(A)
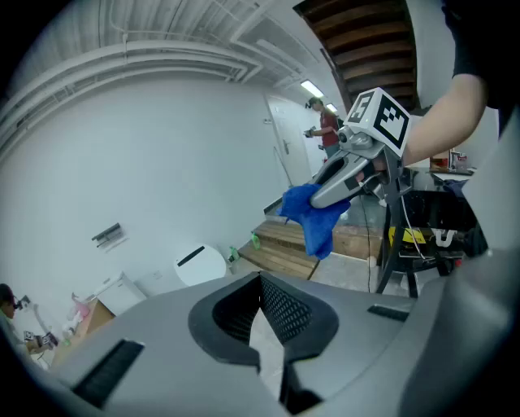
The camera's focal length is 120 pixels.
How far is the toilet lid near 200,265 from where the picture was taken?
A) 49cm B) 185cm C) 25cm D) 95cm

D)

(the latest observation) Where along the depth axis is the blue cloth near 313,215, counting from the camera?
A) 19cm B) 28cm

A)

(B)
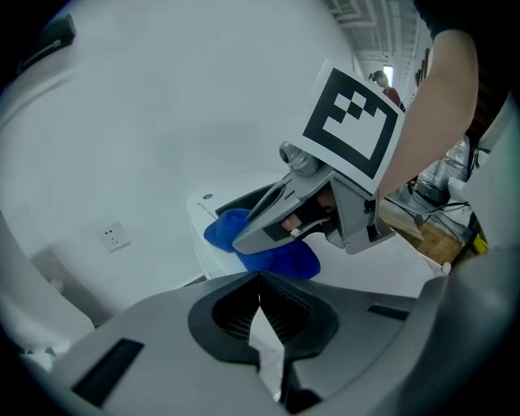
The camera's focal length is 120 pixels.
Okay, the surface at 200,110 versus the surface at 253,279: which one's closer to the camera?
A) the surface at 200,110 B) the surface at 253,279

B)

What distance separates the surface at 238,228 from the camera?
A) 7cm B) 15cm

B)

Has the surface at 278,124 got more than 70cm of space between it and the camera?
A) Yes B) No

B)

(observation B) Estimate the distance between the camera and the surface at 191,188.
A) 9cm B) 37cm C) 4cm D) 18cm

B)

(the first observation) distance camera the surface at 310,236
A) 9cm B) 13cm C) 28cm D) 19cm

D)

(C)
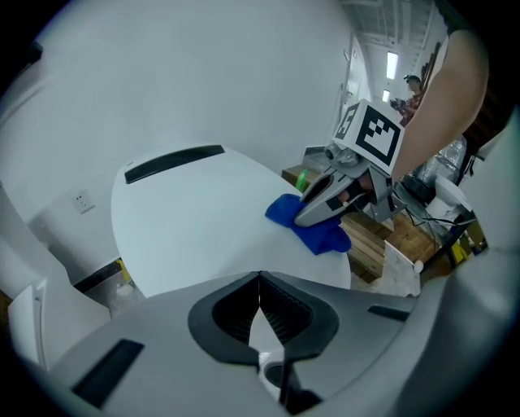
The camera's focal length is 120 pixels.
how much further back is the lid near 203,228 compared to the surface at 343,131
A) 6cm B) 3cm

A)

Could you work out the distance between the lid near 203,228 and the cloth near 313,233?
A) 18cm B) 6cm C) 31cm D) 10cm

A)

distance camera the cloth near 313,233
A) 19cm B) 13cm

A)

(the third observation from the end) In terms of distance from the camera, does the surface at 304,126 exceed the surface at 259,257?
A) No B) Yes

B)

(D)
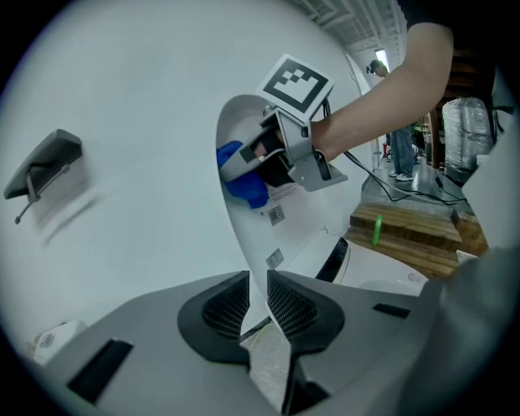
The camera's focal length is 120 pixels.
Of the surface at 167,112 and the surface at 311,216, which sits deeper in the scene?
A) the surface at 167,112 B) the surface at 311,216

B)

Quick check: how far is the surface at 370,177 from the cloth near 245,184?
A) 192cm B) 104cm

A)

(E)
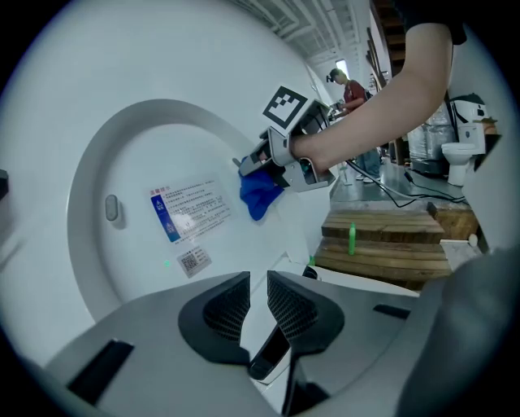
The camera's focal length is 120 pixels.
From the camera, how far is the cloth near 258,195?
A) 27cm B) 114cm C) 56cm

A)

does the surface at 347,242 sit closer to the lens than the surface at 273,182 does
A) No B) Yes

A)

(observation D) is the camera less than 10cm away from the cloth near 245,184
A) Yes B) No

B)

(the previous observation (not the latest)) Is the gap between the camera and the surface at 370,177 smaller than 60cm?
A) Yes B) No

B)

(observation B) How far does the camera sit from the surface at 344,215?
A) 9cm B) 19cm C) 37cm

A)

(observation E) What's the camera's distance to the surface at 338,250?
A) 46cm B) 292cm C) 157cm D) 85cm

D)

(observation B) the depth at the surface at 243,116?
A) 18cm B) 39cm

B)

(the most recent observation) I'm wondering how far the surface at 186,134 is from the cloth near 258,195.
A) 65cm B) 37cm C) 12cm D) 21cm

D)

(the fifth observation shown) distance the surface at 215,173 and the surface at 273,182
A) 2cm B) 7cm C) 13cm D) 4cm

C)

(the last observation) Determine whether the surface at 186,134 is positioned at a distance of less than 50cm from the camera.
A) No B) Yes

B)

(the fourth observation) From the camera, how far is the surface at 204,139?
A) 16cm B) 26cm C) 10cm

B)

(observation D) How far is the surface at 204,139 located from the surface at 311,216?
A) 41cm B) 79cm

A)

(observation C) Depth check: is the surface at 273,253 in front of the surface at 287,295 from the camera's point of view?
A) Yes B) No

B)

